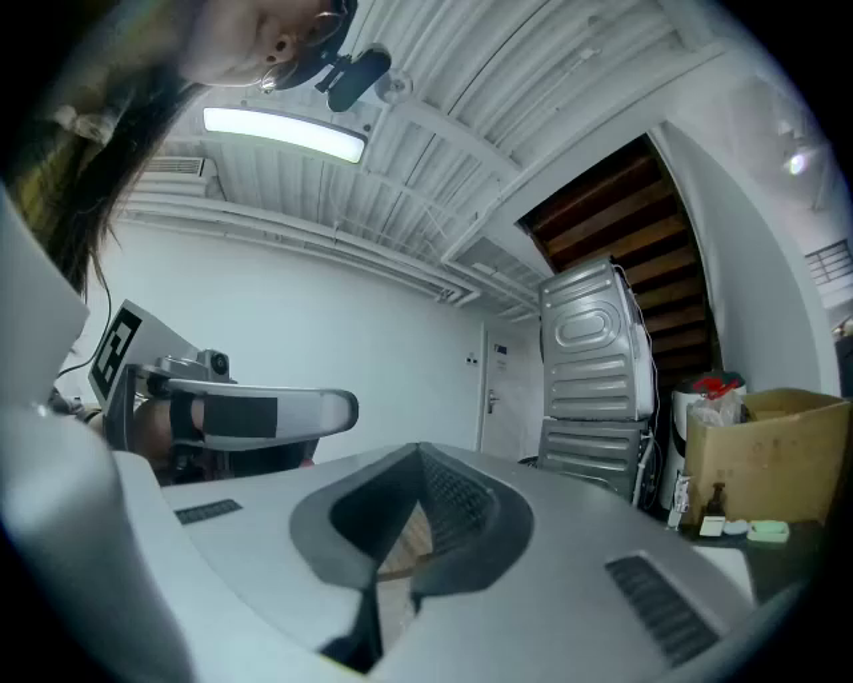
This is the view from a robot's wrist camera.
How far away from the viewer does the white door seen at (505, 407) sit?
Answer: Its depth is about 267.9cm.
